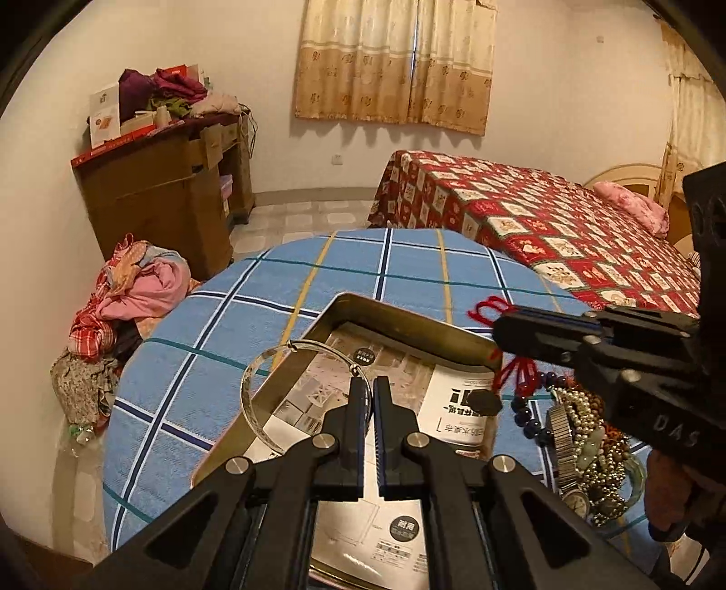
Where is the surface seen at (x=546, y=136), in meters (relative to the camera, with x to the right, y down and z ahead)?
(1.695, -1.653, 1.810)

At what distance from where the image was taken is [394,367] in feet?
0.782

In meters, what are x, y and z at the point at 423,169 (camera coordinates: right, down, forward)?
(0.205, -0.512, 0.895)

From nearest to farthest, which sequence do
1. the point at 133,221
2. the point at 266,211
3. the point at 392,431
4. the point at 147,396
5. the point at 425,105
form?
the point at 392,431
the point at 147,396
the point at 133,221
the point at 425,105
the point at 266,211

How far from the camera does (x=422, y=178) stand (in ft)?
2.963

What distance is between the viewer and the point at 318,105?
1.519 m

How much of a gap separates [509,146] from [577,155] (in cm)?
92.6

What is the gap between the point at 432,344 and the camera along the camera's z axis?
23.7 centimetres

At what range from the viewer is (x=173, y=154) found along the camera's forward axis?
0.689 meters

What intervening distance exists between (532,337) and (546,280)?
0.318 m

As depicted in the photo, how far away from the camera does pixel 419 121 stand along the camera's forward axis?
66.04 inches

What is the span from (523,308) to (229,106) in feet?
5.116

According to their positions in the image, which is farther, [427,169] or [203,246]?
[203,246]

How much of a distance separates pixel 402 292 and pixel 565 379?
203 mm

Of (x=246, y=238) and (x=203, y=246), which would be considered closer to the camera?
(x=203, y=246)

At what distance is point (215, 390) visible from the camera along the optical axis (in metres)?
0.197

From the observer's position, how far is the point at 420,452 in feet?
0.236
